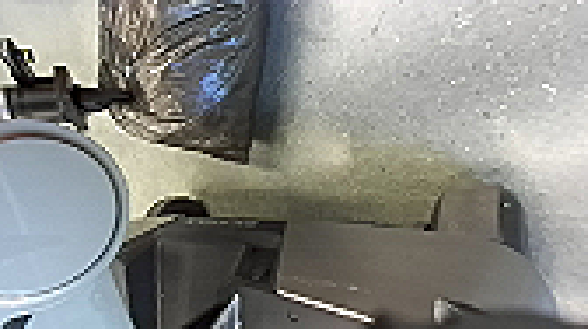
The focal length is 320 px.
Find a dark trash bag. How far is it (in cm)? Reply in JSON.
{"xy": [183, 43], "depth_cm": 41.4}
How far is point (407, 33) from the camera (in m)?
0.39
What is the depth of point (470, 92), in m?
0.36
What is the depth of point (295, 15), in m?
0.47
